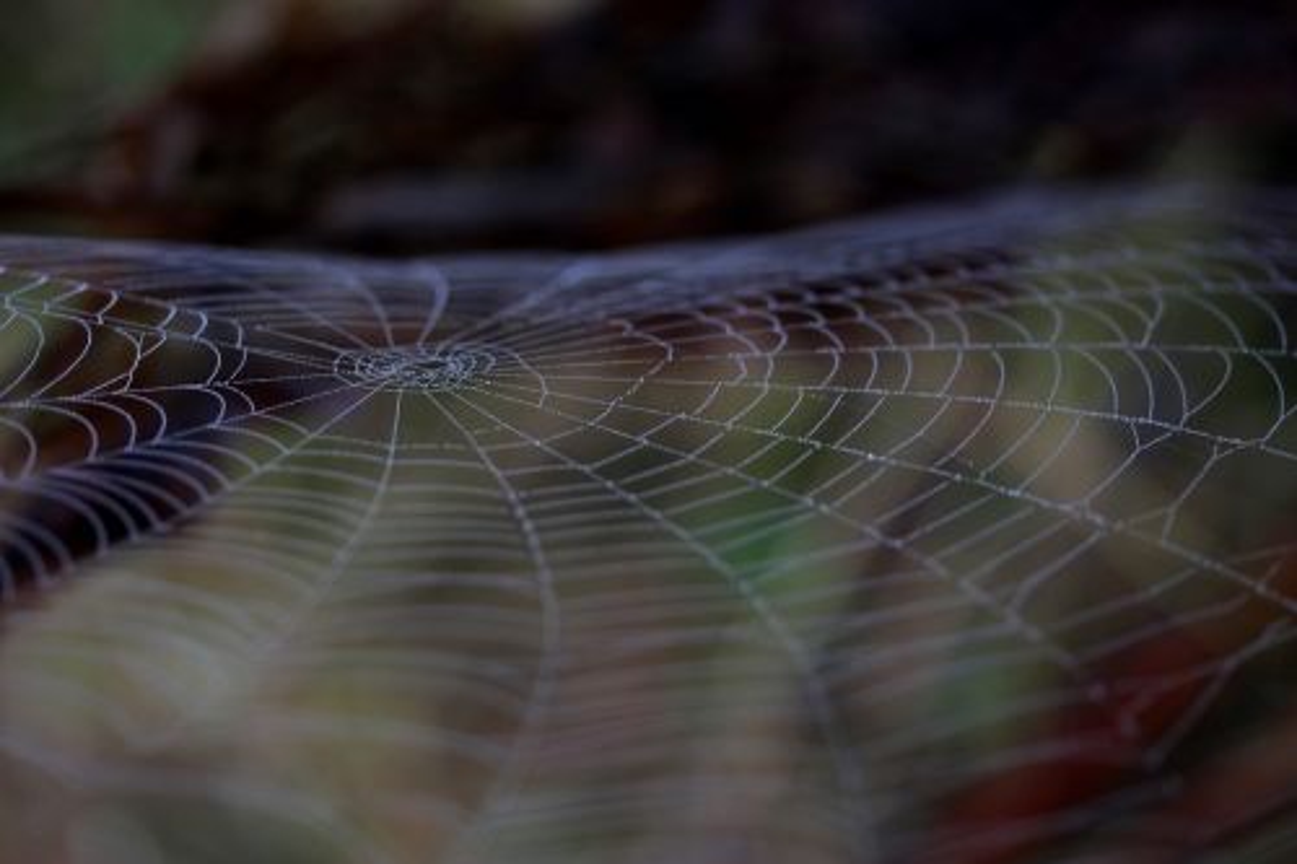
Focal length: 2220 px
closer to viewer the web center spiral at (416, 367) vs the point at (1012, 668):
The point at (1012, 668)
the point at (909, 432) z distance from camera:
301mm
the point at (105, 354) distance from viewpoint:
291mm
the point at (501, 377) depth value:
310mm
